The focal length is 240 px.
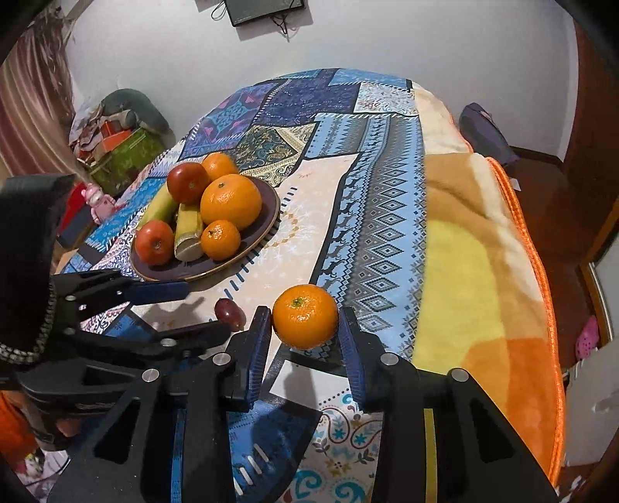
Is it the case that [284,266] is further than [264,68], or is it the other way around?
[264,68]

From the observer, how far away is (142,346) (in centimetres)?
9.5

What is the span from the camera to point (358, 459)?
0.096 metres

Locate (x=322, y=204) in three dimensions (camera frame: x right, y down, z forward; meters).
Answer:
(0.020, -0.053, 0.236)

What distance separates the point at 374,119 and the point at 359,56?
3.375 feet

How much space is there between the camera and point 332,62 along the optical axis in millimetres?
973

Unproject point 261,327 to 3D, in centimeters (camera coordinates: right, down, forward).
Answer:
(-1.8, 3.1, 10.0)

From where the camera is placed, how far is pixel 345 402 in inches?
4.86

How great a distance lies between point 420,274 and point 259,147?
0.322 metres

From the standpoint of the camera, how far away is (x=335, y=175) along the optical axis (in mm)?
261

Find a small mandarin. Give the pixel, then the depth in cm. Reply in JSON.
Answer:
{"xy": [305, 316], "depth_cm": 10.8}

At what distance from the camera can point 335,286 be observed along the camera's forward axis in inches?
7.03

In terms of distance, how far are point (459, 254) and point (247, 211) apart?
0.194 metres

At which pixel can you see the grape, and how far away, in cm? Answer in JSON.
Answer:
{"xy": [229, 310], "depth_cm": 17.0}

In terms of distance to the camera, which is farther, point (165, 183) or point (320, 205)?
point (165, 183)

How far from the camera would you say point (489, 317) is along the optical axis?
125 mm

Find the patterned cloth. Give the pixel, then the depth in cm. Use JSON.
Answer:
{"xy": [371, 217], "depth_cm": 19.5}

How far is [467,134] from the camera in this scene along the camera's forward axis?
1005mm

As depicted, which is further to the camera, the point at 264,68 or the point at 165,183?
the point at 264,68

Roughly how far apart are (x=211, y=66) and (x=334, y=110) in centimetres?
122.5
